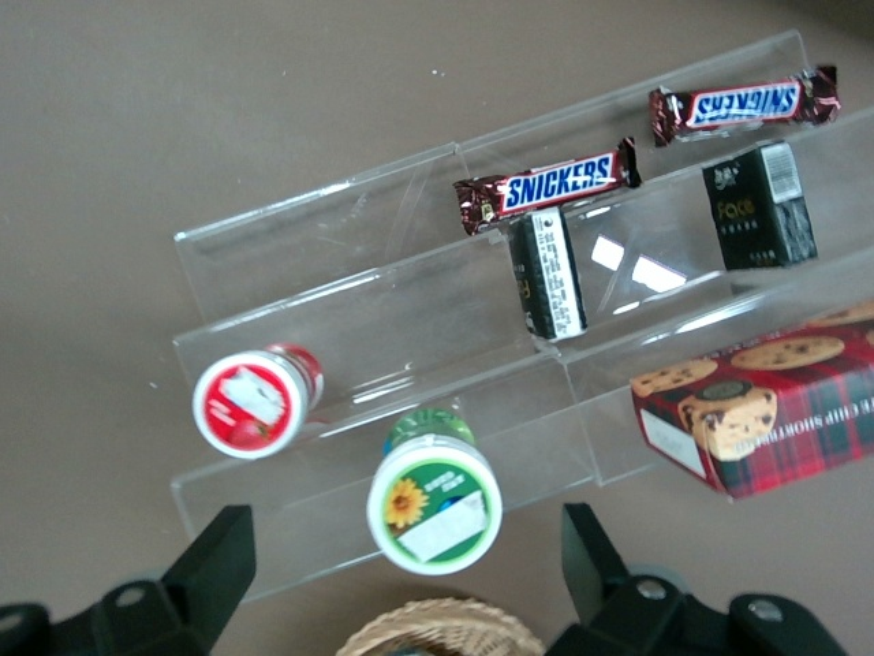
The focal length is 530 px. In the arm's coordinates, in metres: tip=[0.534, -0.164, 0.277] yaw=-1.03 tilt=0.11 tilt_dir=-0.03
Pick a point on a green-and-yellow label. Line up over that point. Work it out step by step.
Green-and-yellow label: at (433, 499)
Where the gripper would land: (411, 455)
Gap right in the image ~ 0.008 m
Gap up in the image ~ -0.018 m
Image right, in the arm's axes = (cos(yaw), sin(yaw)) = (cos(-1.03), sin(-1.03)) = (0.515, -0.857)
Image up, in the arm's axes = (-sin(yaw), cos(yaw)) = (0.857, 0.515)
Move = gap right * image right + gap up * image up = 0.008 * (0.515, -0.857) + (-0.018) * (0.857, 0.515) = (-0.011, -0.016) m
Target = tip + move = (0.534, -0.164) + (-0.011, -0.016) = (0.523, -0.180) m
Distance to move = sqrt((-0.011)**2 + (-0.016)**2) = 0.019 m
Lined up to begin with (within 0.02 m)? 0.019 < 0.02, so yes
